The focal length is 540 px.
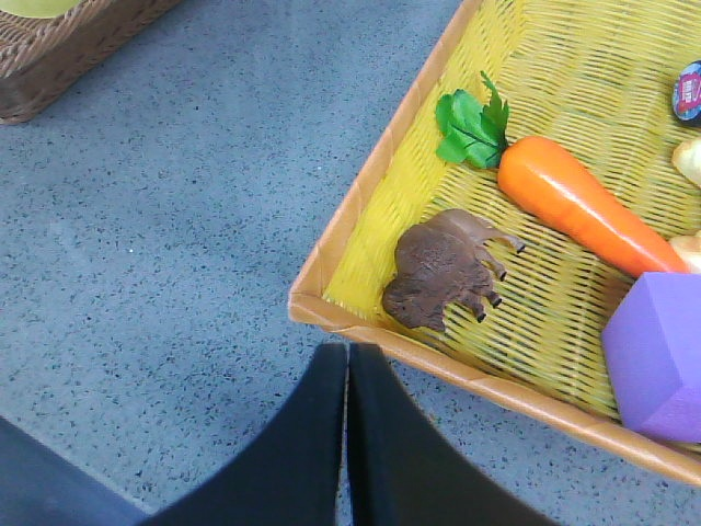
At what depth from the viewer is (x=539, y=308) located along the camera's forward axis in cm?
30.4

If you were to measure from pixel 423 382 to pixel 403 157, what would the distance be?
123 mm

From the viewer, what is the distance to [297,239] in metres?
0.340

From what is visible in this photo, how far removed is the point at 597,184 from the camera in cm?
32.3

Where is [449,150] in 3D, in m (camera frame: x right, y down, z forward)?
(0.066, -0.064, 0.347)

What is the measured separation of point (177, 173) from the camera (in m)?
0.358

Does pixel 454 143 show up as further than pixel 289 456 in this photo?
Yes

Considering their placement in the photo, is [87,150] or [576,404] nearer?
[576,404]

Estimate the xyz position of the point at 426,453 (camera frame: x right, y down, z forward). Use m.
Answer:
(0.010, 0.026, 0.070)

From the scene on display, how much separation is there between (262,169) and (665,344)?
0.254 m

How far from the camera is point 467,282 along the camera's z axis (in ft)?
0.910

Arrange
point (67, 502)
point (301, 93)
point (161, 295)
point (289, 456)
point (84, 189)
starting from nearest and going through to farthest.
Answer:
point (289, 456), point (67, 502), point (161, 295), point (84, 189), point (301, 93)

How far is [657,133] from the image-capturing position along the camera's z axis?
1.327 ft

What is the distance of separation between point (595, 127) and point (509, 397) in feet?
0.889

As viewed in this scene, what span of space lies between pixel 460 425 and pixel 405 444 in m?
0.223

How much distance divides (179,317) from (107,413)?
0.060 metres

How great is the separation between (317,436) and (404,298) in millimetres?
206

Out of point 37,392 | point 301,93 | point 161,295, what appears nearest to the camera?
point 37,392

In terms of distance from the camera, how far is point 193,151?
0.369 metres

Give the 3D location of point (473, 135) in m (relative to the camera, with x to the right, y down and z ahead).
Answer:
(0.082, -0.075, 0.352)

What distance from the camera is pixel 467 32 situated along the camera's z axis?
0.360m

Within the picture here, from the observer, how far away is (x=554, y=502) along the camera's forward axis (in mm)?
262
